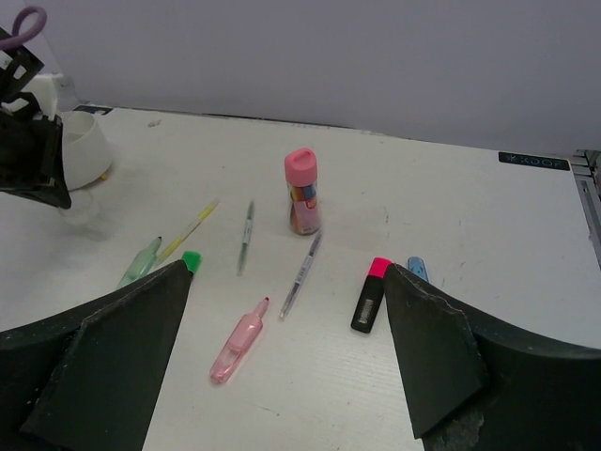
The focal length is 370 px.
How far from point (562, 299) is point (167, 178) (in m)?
0.635

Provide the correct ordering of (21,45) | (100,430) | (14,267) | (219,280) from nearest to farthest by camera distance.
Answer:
(100,430) → (21,45) → (219,280) → (14,267)

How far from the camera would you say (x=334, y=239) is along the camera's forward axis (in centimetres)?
53.6

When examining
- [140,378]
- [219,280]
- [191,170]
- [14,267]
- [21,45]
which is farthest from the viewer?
[191,170]

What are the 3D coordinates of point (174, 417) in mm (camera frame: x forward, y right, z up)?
(375, -130, -192)

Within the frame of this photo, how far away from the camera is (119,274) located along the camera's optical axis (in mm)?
518

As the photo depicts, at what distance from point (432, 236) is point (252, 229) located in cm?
26.5

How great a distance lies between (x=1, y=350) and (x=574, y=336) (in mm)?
502

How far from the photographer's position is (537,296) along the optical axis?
0.443 m

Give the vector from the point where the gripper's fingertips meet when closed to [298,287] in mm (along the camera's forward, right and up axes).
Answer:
(329, 3, -56)

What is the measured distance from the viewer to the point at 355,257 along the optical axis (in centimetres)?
50.8

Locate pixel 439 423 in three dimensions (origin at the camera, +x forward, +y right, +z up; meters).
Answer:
(0.093, 0.035, -0.049)

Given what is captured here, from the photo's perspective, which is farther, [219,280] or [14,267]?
[14,267]

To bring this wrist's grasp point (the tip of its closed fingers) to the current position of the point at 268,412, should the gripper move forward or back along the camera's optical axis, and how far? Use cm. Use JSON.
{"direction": "forward", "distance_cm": 22.3}

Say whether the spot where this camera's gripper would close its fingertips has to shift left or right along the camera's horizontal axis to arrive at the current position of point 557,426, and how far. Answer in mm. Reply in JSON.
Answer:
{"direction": "right", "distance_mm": 46}

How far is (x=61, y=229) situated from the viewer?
1.958ft

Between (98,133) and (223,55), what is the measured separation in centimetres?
30.1

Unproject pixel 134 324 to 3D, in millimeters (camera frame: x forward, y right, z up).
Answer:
(103, -47, -26)

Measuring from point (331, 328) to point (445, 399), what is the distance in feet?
1.158

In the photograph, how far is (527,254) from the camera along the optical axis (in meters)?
0.490

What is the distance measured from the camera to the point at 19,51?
35.9cm

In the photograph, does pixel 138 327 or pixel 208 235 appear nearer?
pixel 138 327

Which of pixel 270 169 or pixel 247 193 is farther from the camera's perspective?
pixel 270 169

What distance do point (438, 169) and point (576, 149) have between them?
268 millimetres

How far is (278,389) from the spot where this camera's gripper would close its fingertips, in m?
0.283

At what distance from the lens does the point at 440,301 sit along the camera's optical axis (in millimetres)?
103

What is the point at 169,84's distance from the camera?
2.815 ft
